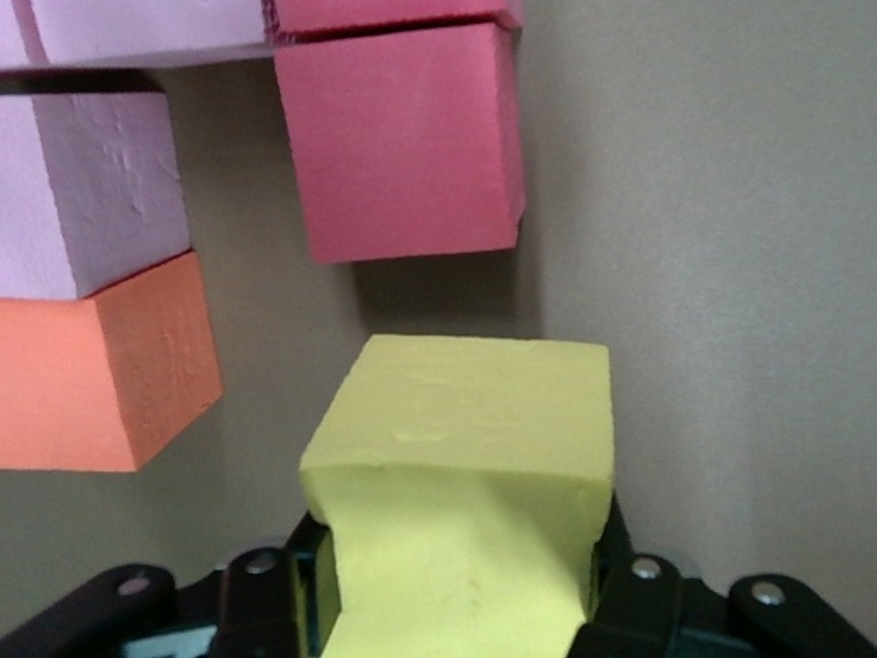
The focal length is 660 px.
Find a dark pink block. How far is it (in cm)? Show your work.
Location: (402, 117)
Edge pixels: (392, 34), (413, 255)
Span in pixels = √((413 − 392)² + (255 − 34)²) = 222 px
Physical span ≈ 5.8 cm
Distance = focal length × physical span / span in pixels = 660 × 5.8 / 222 = 17.2 cm
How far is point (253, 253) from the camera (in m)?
0.252
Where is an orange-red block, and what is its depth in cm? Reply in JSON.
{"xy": [87, 384], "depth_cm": 20.7}
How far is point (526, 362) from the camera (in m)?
0.165
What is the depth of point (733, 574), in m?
0.278
